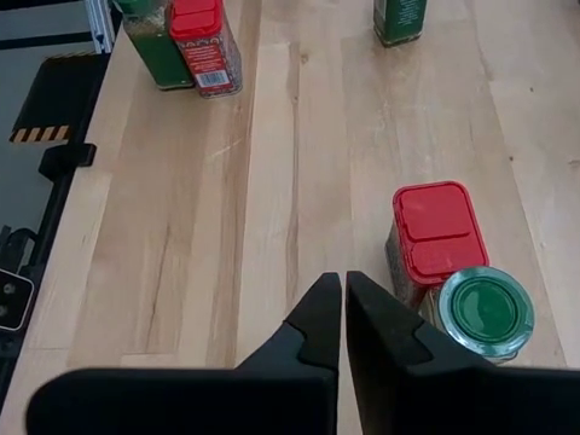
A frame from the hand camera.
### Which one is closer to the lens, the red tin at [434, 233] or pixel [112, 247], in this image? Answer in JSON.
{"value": "red tin at [434, 233]"}

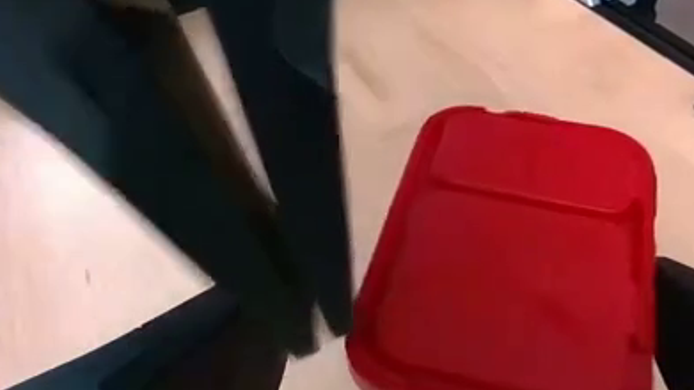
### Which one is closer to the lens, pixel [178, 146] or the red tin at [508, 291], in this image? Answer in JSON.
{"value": "pixel [178, 146]"}

